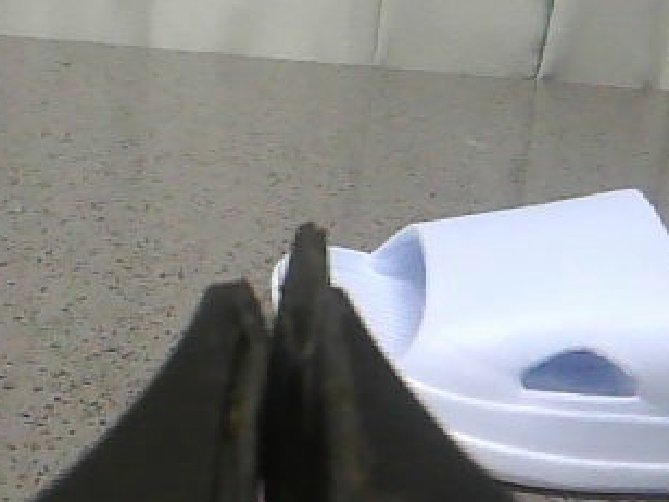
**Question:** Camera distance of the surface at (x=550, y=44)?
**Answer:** about 740 millimetres

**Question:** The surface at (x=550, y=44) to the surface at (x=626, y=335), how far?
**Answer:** about 472 millimetres

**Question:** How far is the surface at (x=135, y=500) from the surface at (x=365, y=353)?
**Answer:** about 36 millimetres

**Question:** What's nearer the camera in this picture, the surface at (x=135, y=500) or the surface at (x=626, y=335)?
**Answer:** the surface at (x=135, y=500)

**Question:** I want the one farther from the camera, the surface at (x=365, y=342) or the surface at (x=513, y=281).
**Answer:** the surface at (x=513, y=281)

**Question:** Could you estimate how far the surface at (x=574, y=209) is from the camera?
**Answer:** about 351 millimetres

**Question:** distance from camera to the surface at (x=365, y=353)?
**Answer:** about 107 millimetres

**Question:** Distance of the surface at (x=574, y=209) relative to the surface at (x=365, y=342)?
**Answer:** about 254 millimetres

